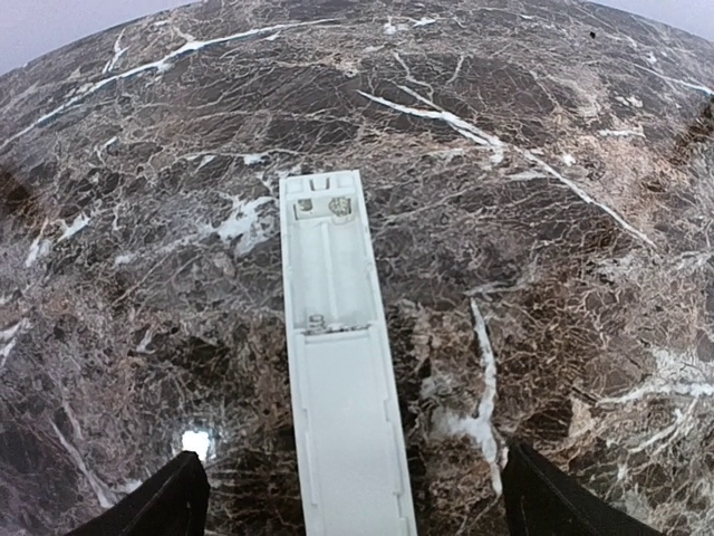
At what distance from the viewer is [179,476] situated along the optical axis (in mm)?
76

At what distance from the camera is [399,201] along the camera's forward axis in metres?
0.155

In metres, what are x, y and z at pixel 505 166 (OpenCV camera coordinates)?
(0.074, -0.048, 0.164)

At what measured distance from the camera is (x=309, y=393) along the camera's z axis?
0.102 meters

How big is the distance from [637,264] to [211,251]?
18.8 centimetres

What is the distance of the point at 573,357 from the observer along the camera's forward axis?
0.125 meters

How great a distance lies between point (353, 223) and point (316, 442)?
0.230 ft

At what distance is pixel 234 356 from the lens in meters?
0.128

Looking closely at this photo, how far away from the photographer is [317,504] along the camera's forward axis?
88 millimetres

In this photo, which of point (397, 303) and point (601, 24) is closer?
point (397, 303)

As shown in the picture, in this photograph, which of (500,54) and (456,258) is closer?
(456,258)

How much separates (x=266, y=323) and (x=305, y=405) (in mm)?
41

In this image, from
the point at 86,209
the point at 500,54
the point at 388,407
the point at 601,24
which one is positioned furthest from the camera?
the point at 601,24

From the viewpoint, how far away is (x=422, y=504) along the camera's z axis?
10.5 centimetres

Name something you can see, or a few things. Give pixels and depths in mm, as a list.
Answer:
- remote control (339,413): 99 mm

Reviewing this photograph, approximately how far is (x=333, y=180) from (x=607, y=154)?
155 millimetres

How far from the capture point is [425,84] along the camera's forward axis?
19.1 cm

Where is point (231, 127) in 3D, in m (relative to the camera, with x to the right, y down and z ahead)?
(-0.058, -0.071, 0.177)
